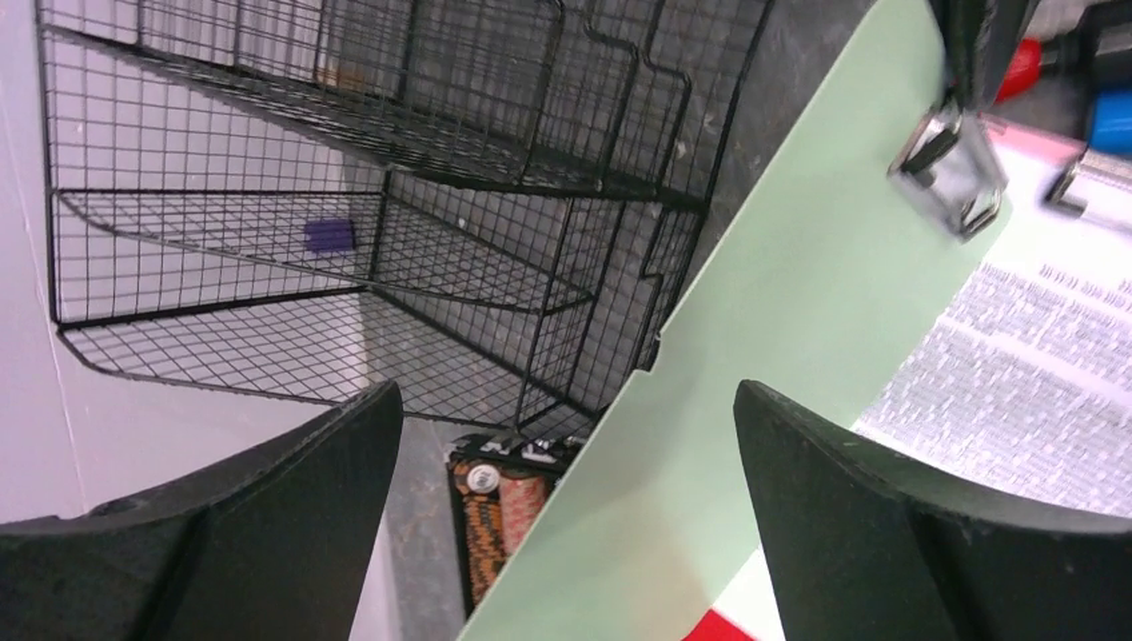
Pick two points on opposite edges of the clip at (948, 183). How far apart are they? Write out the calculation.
Real span ≈ 3.4 cm
Edge pixels: (926, 214), (985, 132)
Span in pixels = √((985 - 926)² + (214 - 132)²) = 101 px
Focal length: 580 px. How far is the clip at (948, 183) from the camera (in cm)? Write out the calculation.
Distance from the camera = focal length × real span / span in pixels = 580 × 3.4 / 101 = 19.5 cm
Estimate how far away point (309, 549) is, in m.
0.097
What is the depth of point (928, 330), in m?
0.287
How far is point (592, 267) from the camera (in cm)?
43.5
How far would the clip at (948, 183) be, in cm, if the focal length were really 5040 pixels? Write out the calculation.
Distance from the camera = focal length × real span / span in pixels = 5040 × 3.4 / 101 = 169.7 cm
